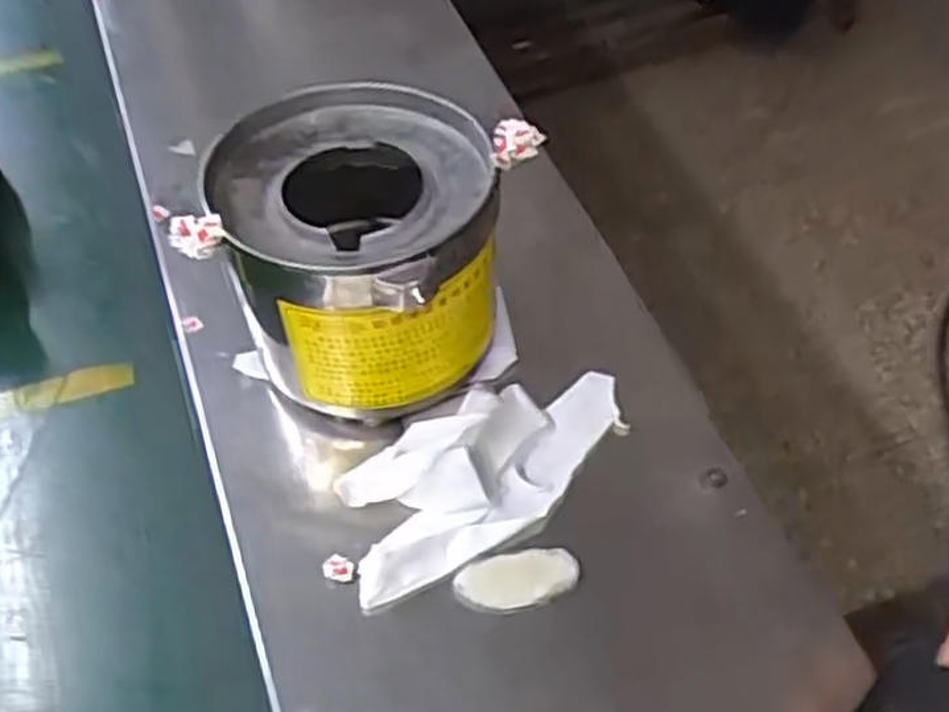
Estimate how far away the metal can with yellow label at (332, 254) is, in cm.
48.8
